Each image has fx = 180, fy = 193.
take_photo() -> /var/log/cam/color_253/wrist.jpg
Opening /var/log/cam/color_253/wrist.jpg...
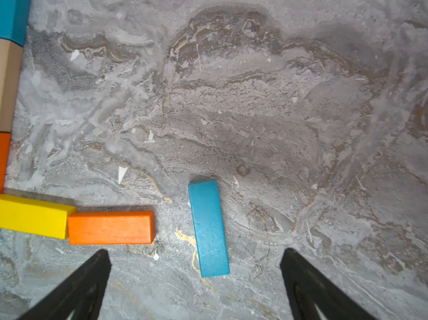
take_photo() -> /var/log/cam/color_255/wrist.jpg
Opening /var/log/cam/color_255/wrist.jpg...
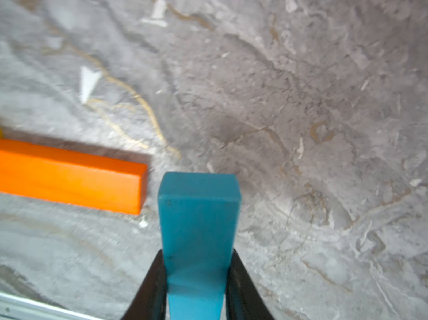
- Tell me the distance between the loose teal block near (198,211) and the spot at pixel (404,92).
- approximately 0.123 m
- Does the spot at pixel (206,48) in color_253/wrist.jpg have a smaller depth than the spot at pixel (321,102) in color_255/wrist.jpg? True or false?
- false
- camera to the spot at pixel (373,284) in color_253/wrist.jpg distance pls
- approximately 0.206 m
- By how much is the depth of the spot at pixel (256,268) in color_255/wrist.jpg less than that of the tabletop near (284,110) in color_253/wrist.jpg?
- 0.038 m
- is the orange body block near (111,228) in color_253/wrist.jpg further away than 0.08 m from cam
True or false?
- true
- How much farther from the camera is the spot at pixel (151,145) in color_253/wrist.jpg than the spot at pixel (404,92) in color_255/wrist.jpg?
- 0.086 m
